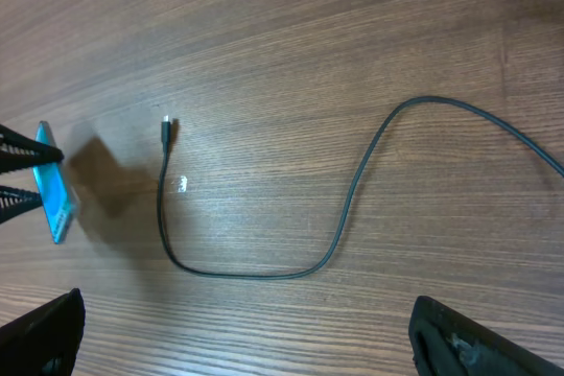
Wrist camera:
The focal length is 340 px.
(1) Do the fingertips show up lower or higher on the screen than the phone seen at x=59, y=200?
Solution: lower
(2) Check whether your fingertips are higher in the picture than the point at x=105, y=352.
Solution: yes
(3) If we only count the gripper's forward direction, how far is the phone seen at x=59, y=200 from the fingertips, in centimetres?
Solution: 25.0 centimetres
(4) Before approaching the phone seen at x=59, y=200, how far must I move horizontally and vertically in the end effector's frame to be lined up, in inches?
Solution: left: 8.0 inches, down: 3.6 inches
